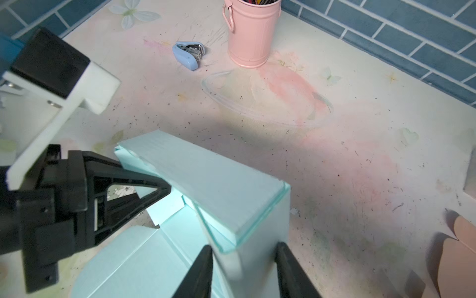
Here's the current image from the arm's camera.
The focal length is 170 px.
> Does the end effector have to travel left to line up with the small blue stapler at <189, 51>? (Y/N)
Y.
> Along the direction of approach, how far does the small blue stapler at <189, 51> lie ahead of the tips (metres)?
0.334 metres or so.
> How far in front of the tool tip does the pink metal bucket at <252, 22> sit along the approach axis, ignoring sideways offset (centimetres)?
28.0 centimetres more.
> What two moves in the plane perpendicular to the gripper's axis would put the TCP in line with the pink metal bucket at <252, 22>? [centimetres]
To center the pink metal bucket at <252, 22> on the tool axis, the gripper moves 2.0 centimetres to the right and 14.7 centimetres up.
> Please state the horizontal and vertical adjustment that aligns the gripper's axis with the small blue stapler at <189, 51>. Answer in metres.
You'd move 0.103 metres to the left and 0.112 metres up.
